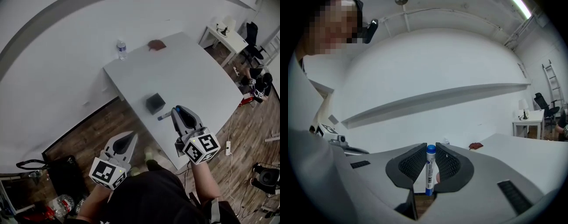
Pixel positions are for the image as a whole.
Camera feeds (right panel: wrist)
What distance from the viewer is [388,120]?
29.21 inches

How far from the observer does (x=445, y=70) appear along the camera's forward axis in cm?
63.2

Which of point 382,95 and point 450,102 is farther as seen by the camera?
point 450,102

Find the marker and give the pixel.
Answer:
[429,170]

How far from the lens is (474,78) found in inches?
24.44

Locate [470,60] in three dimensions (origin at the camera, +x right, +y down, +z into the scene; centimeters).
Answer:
(54.9, -65.3, 65.6)

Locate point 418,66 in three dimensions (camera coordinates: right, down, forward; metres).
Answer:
(-0.114, -0.484, 0.633)

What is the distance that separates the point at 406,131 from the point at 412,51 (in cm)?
99.5

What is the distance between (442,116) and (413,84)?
464 millimetres

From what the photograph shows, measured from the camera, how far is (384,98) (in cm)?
59.8

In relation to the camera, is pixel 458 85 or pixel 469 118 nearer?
pixel 458 85

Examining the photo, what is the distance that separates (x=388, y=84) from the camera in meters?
0.61

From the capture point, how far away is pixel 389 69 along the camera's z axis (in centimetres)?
63.2

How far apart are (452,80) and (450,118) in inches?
16.24

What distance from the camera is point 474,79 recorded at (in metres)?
0.62

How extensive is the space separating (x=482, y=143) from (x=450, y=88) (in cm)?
78.6

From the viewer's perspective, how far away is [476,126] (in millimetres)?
727
